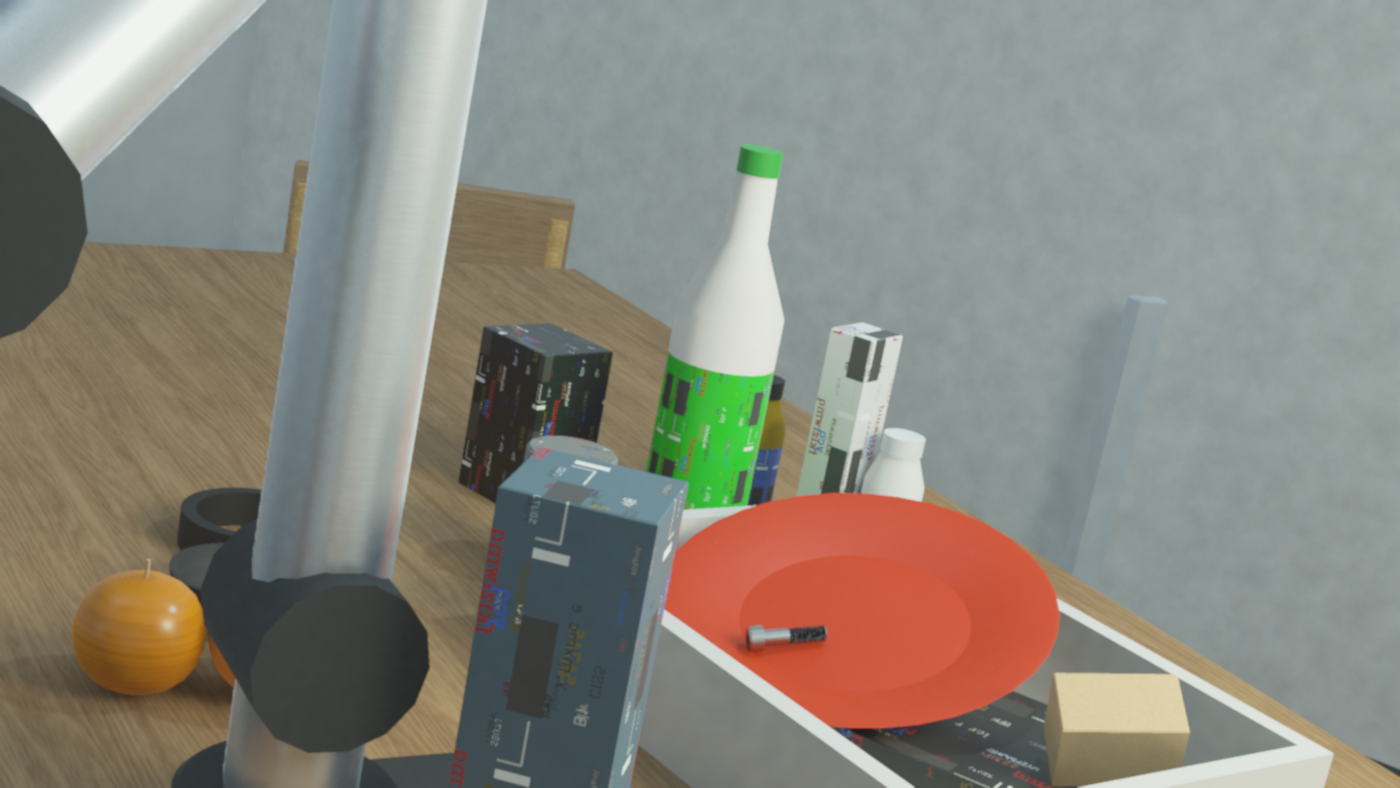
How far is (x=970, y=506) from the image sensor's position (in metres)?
4.226

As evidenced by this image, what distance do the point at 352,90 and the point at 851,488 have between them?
69.3 cm

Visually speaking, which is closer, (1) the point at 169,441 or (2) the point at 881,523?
(2) the point at 881,523

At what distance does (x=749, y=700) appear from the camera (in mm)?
1090

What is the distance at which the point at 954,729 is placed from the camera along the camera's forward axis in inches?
46.49

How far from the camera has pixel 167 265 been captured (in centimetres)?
200.4

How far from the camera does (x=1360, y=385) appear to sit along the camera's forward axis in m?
3.756

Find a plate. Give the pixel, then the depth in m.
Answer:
(880, 602), 1.263 m

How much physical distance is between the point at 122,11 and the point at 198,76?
4.524 meters

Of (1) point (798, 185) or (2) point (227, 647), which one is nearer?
(2) point (227, 647)

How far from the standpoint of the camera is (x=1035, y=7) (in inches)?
157.88

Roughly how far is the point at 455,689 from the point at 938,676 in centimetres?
28.2

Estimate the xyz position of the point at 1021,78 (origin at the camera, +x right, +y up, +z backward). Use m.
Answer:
(0.635, 0.623, -4.045)

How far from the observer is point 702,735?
1.123 metres

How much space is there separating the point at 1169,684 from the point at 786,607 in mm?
247

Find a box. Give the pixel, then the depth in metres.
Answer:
[1113,727], 1.101 metres

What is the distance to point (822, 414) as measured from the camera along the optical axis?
4.806ft

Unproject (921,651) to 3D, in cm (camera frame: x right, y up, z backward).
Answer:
(13.2, -15.3, -121.9)

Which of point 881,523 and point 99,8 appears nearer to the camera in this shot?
point 99,8
